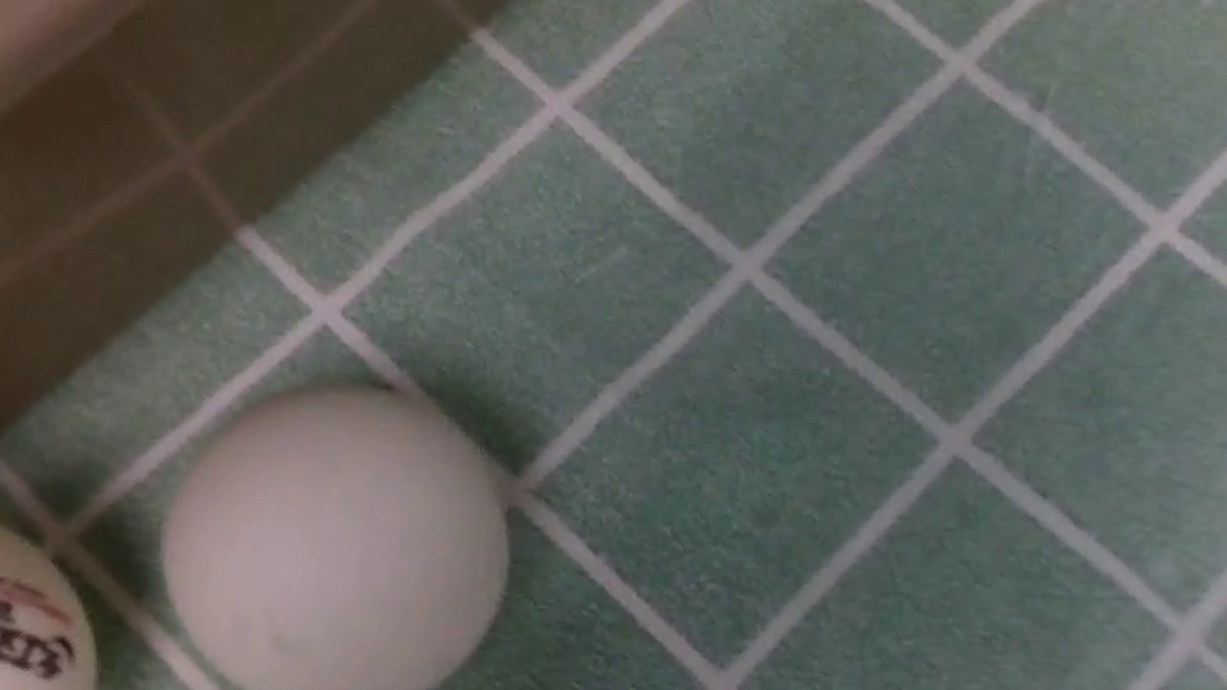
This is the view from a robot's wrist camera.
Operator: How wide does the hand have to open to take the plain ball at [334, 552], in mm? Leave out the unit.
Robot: 41
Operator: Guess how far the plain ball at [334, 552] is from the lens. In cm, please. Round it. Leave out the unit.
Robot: 16
